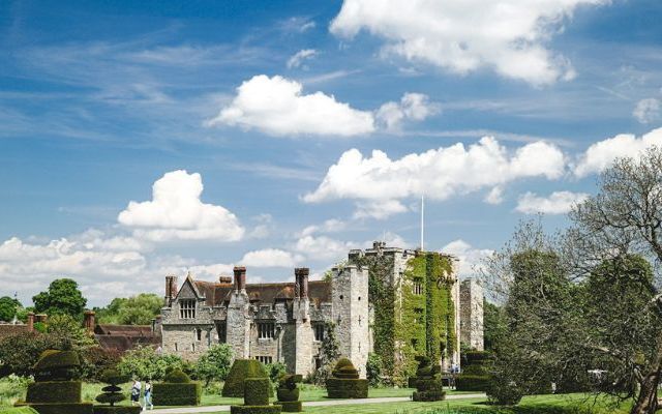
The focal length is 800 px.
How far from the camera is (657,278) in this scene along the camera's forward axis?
30.4 m

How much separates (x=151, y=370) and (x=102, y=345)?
17190 mm

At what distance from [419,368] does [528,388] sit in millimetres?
11156

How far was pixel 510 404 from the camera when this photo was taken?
36594 mm

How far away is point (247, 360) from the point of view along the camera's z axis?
4566 centimetres

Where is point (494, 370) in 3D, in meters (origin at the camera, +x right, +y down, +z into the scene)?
(7.02, 6.98, 34.47)

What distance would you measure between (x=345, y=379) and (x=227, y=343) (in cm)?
1700

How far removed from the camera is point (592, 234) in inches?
1225

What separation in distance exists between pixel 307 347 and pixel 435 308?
1037 cm

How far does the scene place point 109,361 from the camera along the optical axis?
2302 inches

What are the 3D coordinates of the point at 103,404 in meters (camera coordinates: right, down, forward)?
(-10.30, 8.94, 36.50)

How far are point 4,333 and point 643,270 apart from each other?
200ft

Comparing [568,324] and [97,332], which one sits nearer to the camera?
[568,324]

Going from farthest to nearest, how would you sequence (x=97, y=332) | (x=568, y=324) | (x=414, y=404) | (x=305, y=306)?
(x=97, y=332) → (x=305, y=306) → (x=414, y=404) → (x=568, y=324)

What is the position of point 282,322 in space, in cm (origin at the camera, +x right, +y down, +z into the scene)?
(-342, 820, 5722)

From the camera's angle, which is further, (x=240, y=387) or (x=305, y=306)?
(x=305, y=306)

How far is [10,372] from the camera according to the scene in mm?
52188

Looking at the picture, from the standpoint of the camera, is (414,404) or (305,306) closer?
(414,404)

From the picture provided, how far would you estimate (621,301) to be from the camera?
29750 millimetres

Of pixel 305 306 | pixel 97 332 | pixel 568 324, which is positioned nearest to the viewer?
pixel 568 324

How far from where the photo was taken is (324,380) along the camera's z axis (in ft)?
181

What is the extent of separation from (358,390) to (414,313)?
601 inches

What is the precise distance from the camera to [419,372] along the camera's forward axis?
4469 cm
